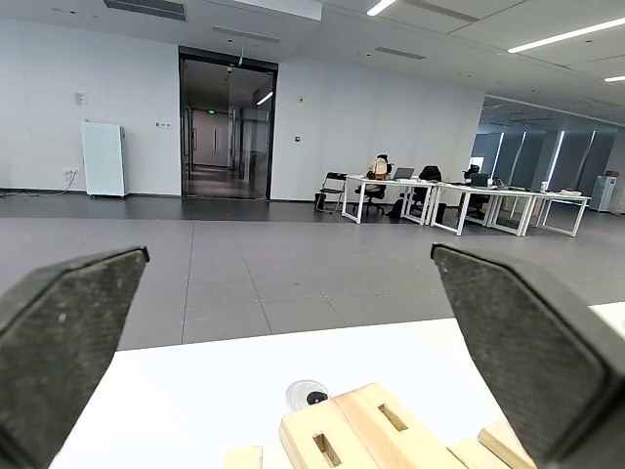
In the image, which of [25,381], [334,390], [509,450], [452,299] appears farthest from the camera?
[334,390]

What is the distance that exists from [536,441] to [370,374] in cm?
39.7

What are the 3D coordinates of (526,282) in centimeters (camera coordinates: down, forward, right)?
(0.8, 6.8, 5.0)

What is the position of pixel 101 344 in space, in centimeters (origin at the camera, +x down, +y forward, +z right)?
(2.8, 8.3, -5.9)

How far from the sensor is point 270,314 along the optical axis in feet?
5.705

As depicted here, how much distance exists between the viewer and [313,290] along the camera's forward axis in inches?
82.12

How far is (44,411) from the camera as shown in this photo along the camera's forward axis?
0.067 metres

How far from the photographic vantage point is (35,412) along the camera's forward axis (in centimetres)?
6.5

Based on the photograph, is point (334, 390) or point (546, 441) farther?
point (334, 390)

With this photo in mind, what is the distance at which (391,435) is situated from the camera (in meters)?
0.299

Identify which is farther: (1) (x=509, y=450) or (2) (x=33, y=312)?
(1) (x=509, y=450)

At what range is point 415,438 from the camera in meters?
0.296

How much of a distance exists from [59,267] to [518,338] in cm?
11.4

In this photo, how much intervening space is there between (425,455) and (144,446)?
0.279 metres

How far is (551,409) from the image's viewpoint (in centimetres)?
6.5

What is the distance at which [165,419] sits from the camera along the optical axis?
334mm

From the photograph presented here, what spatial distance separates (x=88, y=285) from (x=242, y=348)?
41.3 cm

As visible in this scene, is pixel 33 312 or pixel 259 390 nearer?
pixel 33 312

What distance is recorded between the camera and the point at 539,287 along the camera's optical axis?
0.219 feet

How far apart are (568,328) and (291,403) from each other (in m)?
0.366

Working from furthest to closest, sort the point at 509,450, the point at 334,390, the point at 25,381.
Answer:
the point at 334,390 → the point at 509,450 → the point at 25,381

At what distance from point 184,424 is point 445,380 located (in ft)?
1.188

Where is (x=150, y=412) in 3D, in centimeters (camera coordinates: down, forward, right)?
(19.1, 33.9, -18.1)
